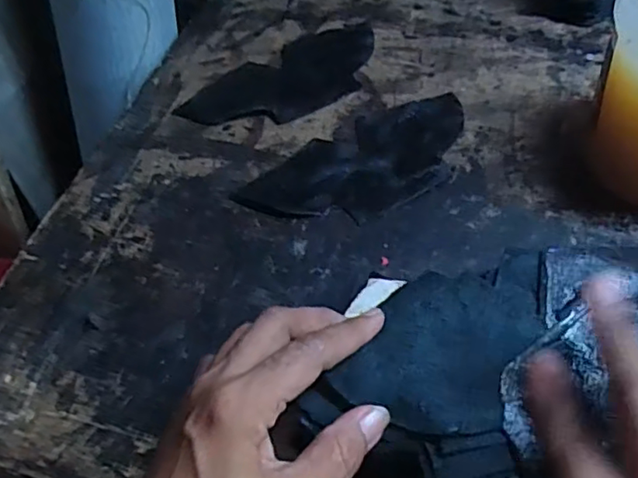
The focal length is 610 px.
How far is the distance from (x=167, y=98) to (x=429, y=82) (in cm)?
22.5

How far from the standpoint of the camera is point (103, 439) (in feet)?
1.096

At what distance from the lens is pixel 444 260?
15.56 inches

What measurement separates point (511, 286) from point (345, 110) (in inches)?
9.91

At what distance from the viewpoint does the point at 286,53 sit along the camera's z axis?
557mm

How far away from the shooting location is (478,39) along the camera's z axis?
0.549 metres

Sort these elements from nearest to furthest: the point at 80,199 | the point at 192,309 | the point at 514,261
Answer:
the point at 514,261, the point at 192,309, the point at 80,199

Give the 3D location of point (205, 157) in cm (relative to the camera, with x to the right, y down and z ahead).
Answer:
(-8.9, -6.3, 47.5)

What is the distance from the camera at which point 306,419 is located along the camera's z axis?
271 millimetres

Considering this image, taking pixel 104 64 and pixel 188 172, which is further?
pixel 104 64

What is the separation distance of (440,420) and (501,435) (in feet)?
0.087

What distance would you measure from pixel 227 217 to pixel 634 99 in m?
0.271

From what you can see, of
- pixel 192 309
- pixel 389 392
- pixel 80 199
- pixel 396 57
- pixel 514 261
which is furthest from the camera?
pixel 396 57

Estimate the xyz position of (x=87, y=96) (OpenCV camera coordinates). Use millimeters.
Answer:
(-226, -139, 595)

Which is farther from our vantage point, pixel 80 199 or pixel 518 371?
pixel 80 199

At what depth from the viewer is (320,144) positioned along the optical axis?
1.554 ft

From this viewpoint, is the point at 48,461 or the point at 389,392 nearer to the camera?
the point at 389,392

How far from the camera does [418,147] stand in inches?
18.22

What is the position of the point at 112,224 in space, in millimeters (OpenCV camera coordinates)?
(-147, -10, 435)

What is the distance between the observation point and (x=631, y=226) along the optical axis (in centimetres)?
40.1

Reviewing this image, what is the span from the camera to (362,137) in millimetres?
474

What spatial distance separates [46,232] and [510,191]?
1.084ft

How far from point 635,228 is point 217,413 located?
0.307m
